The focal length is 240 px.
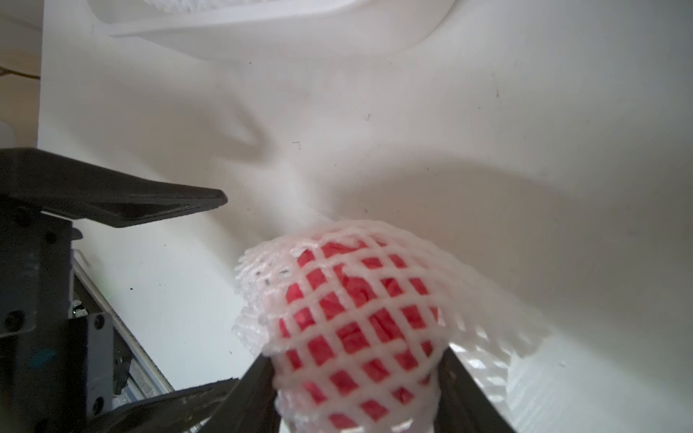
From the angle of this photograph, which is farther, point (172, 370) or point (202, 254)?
point (172, 370)

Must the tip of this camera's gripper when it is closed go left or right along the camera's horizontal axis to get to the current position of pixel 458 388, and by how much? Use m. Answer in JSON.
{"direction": "right", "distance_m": 0.030}

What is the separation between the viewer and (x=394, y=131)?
13.4 cm

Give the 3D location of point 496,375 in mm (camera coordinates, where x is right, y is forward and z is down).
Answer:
(75, 126, 79)

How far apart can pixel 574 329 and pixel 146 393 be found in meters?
0.417

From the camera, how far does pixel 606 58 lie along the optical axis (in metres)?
0.098

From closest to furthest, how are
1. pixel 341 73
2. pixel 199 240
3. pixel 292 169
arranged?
pixel 341 73
pixel 292 169
pixel 199 240

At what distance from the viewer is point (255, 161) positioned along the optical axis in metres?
0.179

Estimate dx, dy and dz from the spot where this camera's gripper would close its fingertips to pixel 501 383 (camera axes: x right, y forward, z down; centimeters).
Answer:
(7.7, 3.2, 3.3)

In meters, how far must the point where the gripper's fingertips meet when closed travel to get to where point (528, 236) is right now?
0.095

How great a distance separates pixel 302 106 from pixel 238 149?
6.5cm

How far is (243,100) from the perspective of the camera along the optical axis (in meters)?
0.179

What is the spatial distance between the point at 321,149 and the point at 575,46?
0.419 ft

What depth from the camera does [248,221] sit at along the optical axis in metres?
0.189

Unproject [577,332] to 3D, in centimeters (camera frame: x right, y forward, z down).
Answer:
(10.4, 11.2, 5.2)

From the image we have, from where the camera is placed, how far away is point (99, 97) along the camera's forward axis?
27.8 centimetres

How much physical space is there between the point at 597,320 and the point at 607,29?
0.376 feet

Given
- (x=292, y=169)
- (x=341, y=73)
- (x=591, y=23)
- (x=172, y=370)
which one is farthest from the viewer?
(x=172, y=370)

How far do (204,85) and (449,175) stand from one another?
201mm

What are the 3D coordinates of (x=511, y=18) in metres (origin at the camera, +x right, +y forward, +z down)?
(0.072, 0.109, -0.082)

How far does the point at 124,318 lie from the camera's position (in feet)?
0.992

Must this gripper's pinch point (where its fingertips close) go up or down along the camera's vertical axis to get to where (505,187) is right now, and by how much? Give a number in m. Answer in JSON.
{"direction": "up", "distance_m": 0.062}

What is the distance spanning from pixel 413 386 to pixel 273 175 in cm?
14.5

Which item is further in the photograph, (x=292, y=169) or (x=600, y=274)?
(x=292, y=169)

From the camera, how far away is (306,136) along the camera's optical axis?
0.158m

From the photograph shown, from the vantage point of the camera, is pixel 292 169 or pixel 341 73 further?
pixel 292 169

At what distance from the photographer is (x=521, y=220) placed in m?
0.116
